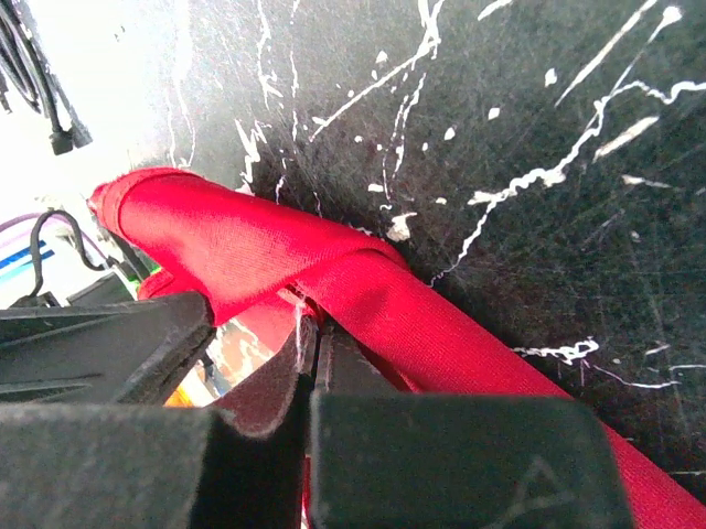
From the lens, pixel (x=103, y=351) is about 13.1 centimeters away.
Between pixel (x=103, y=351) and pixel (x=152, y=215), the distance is 4.0 centimeters.
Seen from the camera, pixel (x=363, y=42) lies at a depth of 9.1 centimeters.
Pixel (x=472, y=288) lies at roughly 10.4 centimeters from the camera.
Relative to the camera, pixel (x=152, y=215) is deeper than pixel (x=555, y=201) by 5.8 centimeters.
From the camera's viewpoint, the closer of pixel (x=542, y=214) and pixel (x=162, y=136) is pixel (x=542, y=214).
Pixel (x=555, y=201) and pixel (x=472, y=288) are 3.1 centimeters apart.
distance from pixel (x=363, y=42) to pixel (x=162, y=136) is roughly 14.0 centimeters
